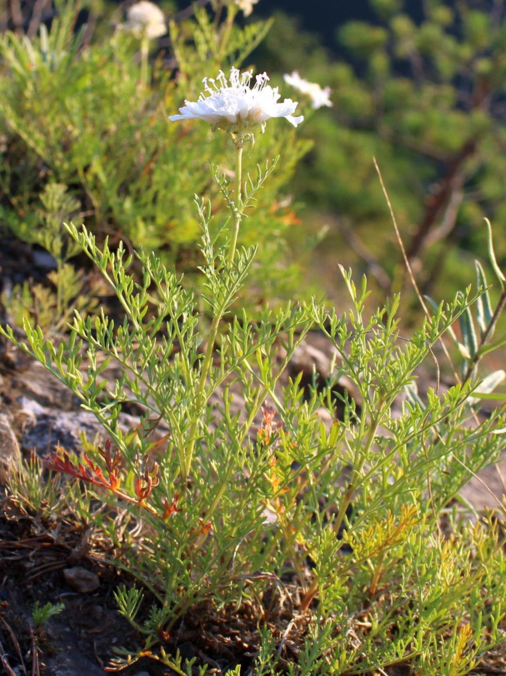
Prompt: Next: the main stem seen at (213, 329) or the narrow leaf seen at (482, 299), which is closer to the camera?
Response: main stem

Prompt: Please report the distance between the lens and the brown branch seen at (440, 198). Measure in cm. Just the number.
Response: 111.1

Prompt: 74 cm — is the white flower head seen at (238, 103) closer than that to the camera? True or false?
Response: true

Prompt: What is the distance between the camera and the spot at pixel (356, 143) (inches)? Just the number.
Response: 49.1

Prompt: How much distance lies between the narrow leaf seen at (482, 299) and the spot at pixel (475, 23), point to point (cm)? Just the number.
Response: 73.3

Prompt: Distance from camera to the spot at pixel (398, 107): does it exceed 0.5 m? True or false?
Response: true

